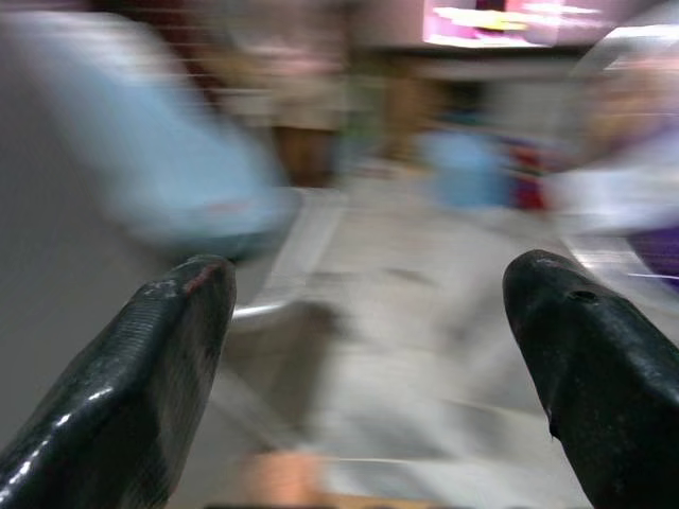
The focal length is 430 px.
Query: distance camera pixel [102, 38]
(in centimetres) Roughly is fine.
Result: 83
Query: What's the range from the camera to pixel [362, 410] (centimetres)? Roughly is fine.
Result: 97
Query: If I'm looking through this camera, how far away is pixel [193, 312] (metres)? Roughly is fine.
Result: 0.07
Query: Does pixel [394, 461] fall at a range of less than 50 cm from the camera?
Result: Nope
